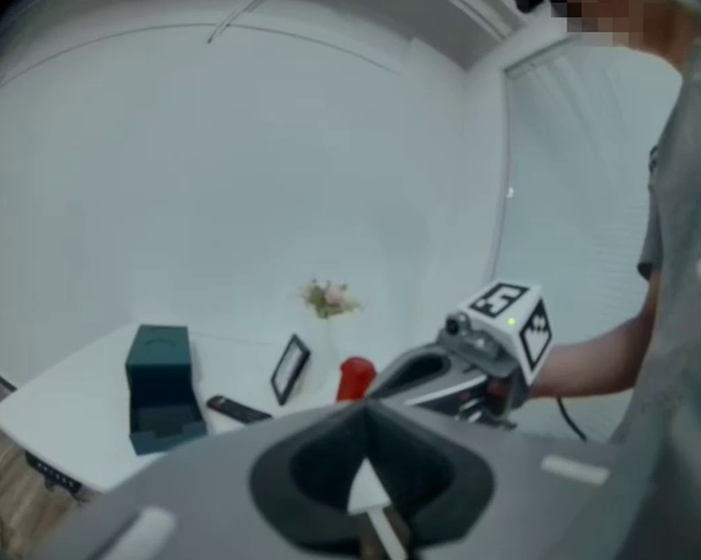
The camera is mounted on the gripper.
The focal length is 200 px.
**From this vantage point, how far off is the spot at 308,405? Tell me briefly.**
Roughly 436 mm.

**is there a remote here
True or false?**
true

**Report the depth value at the spot at 550,279. Tell me briefly.**
The camera is 475 mm from the spot at 550,279.

